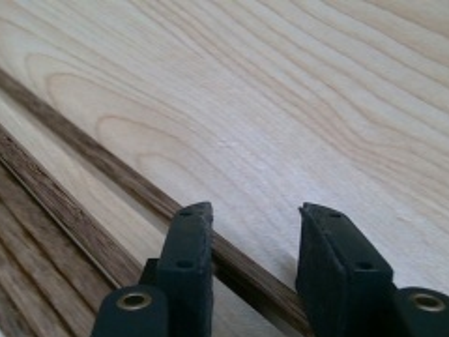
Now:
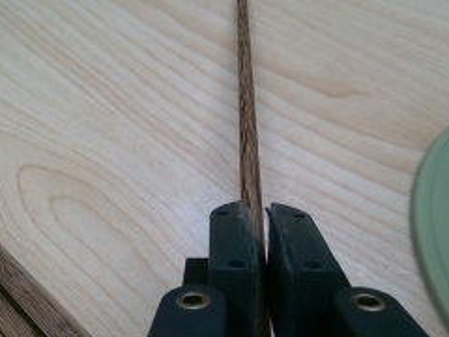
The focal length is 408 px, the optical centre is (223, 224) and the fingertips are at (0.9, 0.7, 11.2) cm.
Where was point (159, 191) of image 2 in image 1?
[264, 151]
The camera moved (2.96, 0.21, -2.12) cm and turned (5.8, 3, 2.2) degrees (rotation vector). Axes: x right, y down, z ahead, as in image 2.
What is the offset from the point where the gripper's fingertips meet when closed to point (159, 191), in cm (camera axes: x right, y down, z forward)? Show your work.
In image 1: (264, 151)
Lens distortion: small
With the camera's turn undone = (264, 151) rotated by (-5.8, -3, -2.2) degrees = (240, 192)
Parallax in x = 240 − 159 = 81 px
Pixels from centre = 240 − 223 = 17 px
Depth = (focal length × move right − pixels from centre × move ahead) ÷ parallax = (408 × 2.96 − 17 × (-2.12)) ÷ 81 = (1207.68 − (-36.04)) ÷ 81 = 1243.72 ÷ 81 = 15.4 cm
Right of the camera = (x − centre x) × depth ÷ focal length = (159 − 223) × 15.4 ÷ 408 = -2.4 cm
Down from the camera = (y − centre y) × depth ÷ focal length = (191 − 224) × 15.4 ÷ 408 = -1.2 cm
From the fingertips = (right, down, depth) − fingertips = (-2.4, -1.2, 15.4) − (0.9, 0.7, 11.2) = (-3.3, -1.9, 4.2) cm
If I closed now, would that point be between the fingertips? no
